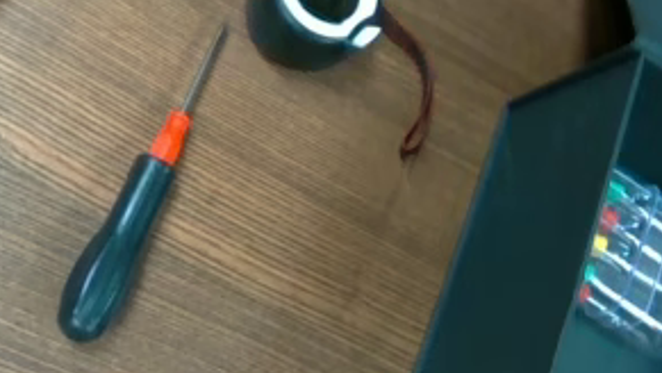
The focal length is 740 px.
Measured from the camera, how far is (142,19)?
1.018 ft

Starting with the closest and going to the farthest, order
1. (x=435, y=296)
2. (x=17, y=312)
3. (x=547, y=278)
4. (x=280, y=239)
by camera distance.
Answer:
1. (x=17, y=312)
2. (x=547, y=278)
3. (x=280, y=239)
4. (x=435, y=296)

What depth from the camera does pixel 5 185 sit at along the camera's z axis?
273 millimetres

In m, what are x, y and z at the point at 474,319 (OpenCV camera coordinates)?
(0.058, 0.056, 0.319)

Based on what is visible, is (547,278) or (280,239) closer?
(547,278)

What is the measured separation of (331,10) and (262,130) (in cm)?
5.9

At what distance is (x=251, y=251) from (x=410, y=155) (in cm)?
9.2

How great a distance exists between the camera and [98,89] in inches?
11.66

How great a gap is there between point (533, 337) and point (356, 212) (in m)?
0.09

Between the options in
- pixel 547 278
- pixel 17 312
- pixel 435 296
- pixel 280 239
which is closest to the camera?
pixel 17 312

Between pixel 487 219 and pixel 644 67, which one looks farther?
pixel 487 219

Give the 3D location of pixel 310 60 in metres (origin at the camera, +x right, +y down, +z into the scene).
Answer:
(-0.010, -0.055, 0.326)

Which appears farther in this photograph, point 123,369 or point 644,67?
point 644,67

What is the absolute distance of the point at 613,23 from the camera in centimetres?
42.6

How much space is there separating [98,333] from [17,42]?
122 millimetres

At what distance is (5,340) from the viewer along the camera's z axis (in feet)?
0.86

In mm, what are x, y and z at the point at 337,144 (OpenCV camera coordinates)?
(2, -19, 340)

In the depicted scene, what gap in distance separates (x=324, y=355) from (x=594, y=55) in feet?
0.73

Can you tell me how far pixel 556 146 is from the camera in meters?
0.33

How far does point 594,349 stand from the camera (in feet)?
1.24

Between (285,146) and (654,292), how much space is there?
7.65 inches

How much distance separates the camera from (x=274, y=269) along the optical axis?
315 millimetres

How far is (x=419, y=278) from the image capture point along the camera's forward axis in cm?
34.5
